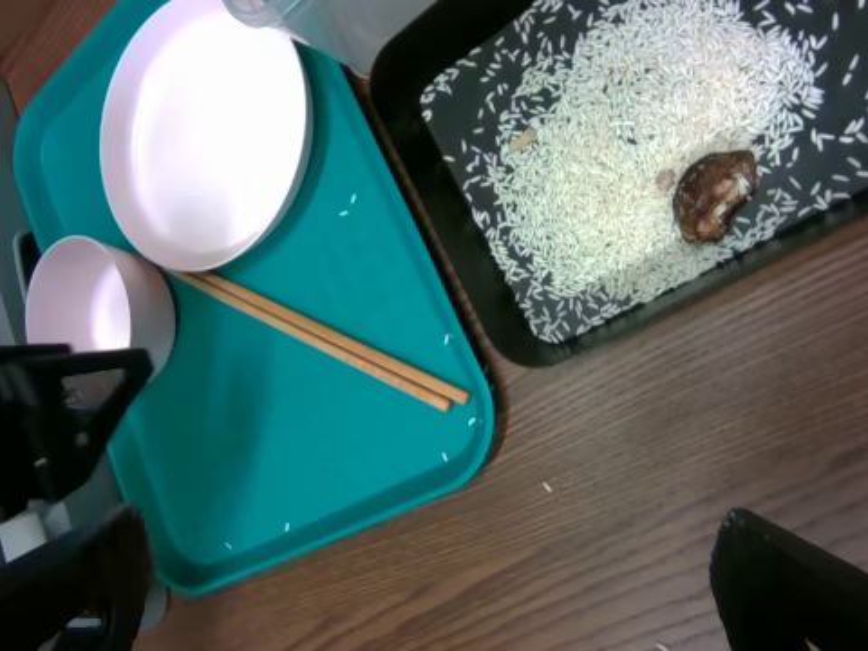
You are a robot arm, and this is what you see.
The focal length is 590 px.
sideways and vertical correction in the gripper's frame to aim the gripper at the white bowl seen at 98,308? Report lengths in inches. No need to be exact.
left 10 inches; down 4 inches
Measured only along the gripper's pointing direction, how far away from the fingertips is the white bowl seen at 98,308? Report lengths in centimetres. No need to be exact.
33 centimetres
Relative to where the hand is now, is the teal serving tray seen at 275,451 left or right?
left
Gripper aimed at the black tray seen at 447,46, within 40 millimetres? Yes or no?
no
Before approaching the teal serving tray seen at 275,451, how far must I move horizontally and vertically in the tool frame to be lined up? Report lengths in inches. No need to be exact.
left 4 inches; down 7 inches
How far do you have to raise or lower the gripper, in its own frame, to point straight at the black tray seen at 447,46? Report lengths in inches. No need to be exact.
up 3 inches
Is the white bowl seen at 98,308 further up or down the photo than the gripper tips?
up
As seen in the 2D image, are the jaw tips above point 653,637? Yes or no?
yes
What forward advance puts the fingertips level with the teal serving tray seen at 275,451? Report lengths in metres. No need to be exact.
0.25 metres
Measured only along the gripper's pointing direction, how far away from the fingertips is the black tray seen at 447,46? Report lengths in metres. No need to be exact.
0.28 metres
